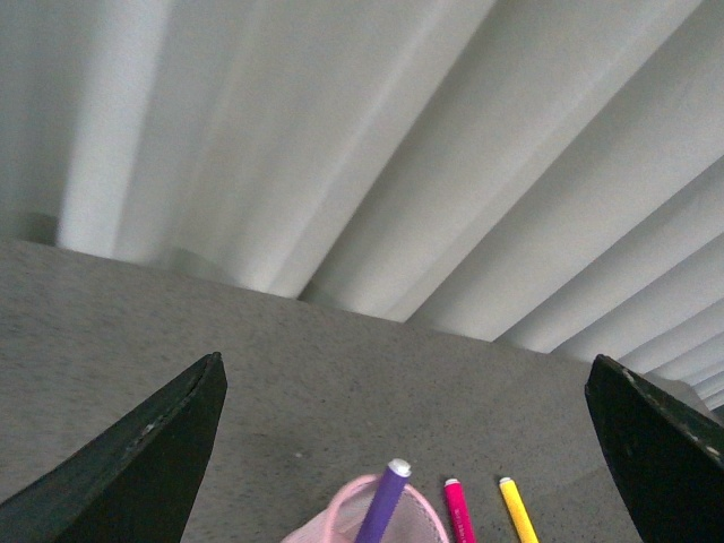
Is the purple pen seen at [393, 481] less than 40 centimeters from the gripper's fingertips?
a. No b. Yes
b. Yes
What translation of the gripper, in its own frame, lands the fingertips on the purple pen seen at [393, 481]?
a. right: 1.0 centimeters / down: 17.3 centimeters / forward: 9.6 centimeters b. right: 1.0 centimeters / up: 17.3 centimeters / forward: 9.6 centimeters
a. right: 1.0 centimeters / down: 17.3 centimeters / forward: 9.6 centimeters
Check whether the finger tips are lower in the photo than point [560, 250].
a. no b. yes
b. yes
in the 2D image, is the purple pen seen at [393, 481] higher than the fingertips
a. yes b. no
b. no
